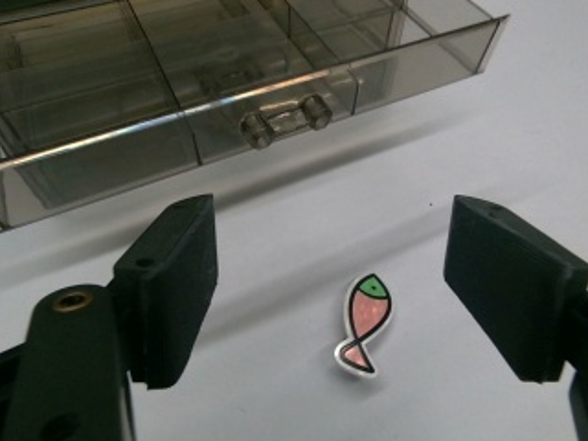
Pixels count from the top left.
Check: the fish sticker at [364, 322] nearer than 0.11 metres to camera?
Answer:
No
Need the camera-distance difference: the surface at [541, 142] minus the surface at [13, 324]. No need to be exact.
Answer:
0.07 metres
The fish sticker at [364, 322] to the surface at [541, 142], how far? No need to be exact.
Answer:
0.18 metres
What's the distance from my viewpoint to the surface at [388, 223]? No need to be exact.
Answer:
0.23 metres
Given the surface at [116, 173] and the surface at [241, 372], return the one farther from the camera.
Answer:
The surface at [241, 372]
